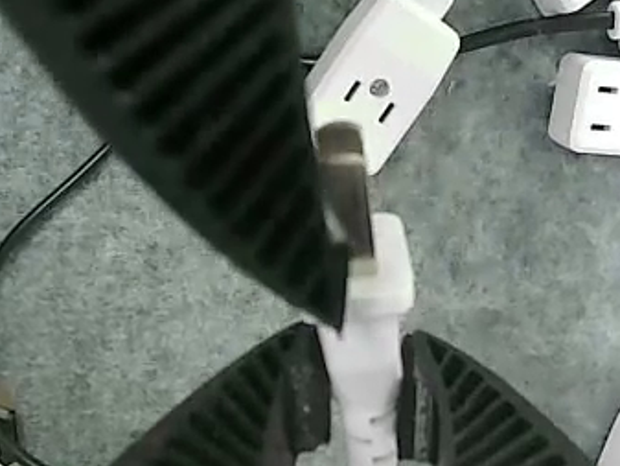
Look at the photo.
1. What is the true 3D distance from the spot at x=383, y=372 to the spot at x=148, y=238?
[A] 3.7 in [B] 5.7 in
B
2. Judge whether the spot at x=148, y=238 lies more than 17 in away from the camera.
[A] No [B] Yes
A
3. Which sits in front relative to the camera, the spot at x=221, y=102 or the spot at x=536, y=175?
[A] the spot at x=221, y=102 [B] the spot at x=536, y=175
A
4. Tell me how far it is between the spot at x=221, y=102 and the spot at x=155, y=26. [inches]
0.4 in.
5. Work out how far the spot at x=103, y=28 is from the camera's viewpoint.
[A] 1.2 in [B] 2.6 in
B
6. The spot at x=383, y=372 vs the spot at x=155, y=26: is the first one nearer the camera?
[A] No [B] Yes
A
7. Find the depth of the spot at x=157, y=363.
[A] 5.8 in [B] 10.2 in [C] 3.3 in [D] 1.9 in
B
